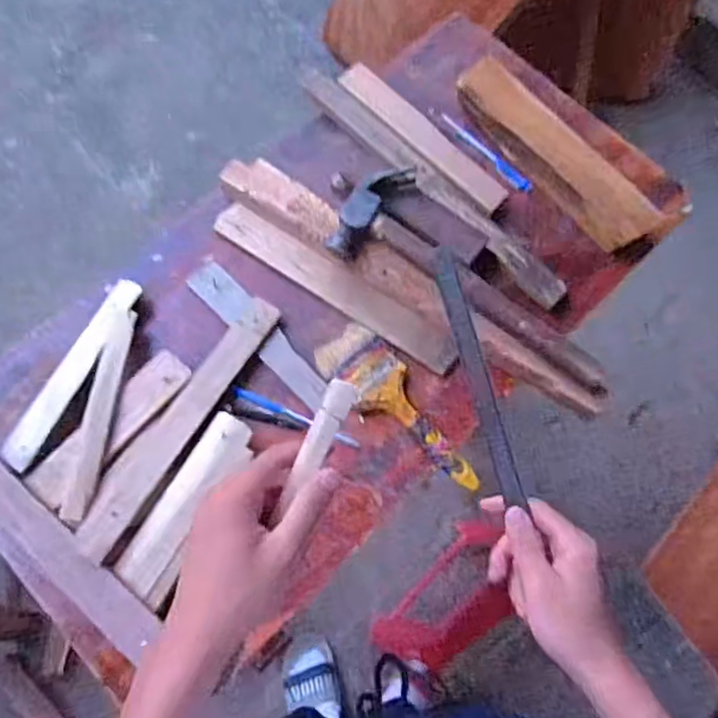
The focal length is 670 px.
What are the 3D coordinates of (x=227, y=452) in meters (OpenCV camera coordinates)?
(-0.128, 0.091, 0.650)

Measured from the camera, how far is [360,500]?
66.5 centimetres

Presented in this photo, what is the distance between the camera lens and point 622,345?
176.7 cm

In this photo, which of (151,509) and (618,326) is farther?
(618,326)

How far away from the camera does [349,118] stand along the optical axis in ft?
2.664

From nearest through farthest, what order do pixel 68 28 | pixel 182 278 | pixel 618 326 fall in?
pixel 182 278 → pixel 618 326 → pixel 68 28

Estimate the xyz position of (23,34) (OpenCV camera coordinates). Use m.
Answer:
(-0.977, -0.945, 1.930)

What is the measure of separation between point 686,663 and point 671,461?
0.886 metres

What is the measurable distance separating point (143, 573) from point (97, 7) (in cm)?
192.9

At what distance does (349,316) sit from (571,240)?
0.272m

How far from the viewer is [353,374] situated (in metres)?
0.696

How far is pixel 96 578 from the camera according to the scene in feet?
1.996

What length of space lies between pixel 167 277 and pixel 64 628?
0.362m

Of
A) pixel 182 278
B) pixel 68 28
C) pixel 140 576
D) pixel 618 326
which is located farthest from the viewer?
pixel 68 28

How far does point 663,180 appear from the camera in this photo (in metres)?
0.829

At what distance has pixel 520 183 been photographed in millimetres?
798

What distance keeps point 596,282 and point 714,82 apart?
1.634m

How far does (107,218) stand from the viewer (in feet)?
5.839

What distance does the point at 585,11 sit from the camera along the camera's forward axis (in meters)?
1.662

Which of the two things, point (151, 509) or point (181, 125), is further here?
point (181, 125)

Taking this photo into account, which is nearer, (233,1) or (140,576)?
(140,576)

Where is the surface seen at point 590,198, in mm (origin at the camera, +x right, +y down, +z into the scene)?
(264, -184, 766)

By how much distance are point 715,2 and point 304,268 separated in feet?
7.535
